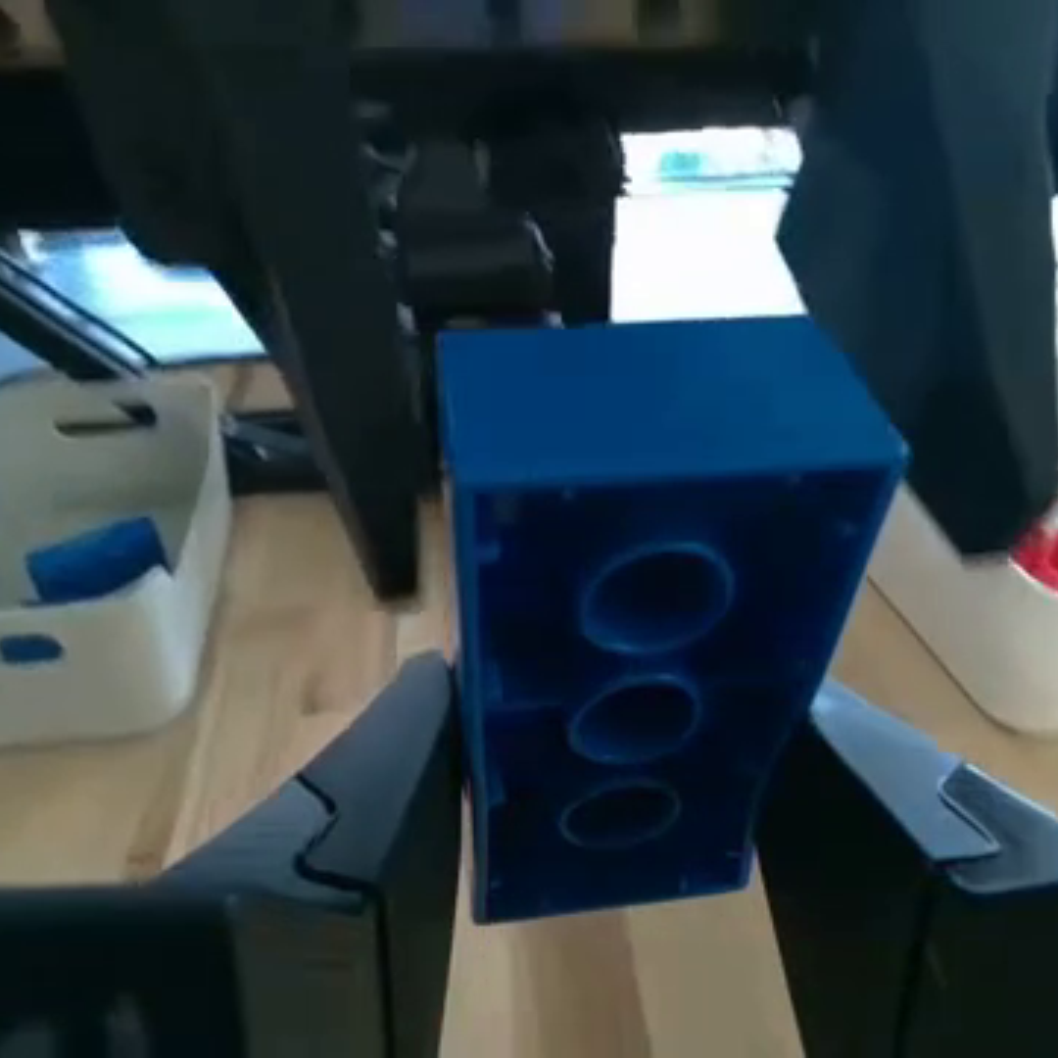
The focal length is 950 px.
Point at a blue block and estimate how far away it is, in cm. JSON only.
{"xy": [677, 451], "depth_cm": 6.5}
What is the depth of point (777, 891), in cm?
8.8
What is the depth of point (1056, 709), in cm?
39.0
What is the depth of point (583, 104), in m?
0.12
